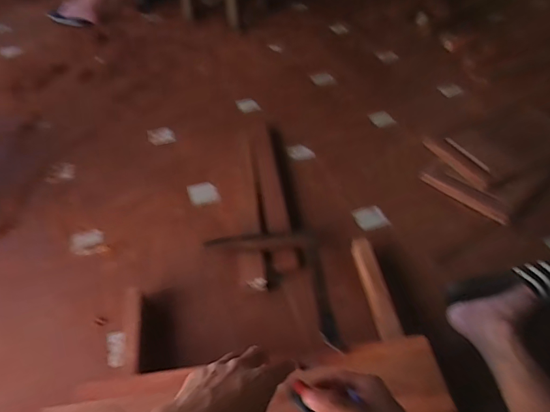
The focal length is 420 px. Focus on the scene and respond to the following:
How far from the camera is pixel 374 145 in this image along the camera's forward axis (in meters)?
1.318

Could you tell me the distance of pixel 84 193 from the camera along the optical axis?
114.4 cm

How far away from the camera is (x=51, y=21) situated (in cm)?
187.0

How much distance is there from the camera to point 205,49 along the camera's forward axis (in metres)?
1.691

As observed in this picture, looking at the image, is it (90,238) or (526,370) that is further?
(90,238)

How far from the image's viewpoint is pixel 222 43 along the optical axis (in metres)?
1.720

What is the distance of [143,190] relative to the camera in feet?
3.788

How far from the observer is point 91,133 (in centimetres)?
133.6

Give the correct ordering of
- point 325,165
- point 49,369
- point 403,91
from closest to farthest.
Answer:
point 49,369 → point 325,165 → point 403,91

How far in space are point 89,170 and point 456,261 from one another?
101.2cm

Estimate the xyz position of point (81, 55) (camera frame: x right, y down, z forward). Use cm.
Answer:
(-76.6, -59.7, 167.5)

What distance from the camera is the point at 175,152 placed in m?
1.264

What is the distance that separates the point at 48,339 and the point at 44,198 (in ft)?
1.409

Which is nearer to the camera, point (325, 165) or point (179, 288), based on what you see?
point (179, 288)

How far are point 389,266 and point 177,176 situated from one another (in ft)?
2.021

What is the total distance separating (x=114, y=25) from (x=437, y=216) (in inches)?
61.93

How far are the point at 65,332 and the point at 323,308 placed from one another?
0.522m

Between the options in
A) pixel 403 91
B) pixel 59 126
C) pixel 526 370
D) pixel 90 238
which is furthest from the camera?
pixel 403 91

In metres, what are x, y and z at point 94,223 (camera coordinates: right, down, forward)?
(-0.452, 0.045, 1.060)

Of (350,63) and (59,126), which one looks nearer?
(59,126)

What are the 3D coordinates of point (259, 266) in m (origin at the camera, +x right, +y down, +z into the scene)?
(-0.033, 0.133, 0.934)

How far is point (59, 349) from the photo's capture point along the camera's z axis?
2.738 ft

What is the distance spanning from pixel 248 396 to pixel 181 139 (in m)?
1.038
